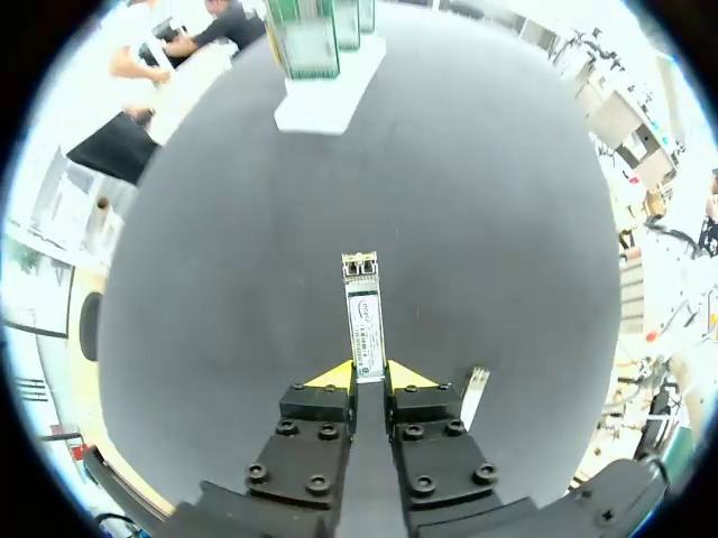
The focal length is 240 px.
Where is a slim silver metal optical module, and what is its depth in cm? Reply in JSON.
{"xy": [360, 266], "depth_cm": 10.1}
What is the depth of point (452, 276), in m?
0.174
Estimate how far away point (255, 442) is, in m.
0.143
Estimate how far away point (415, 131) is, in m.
0.203
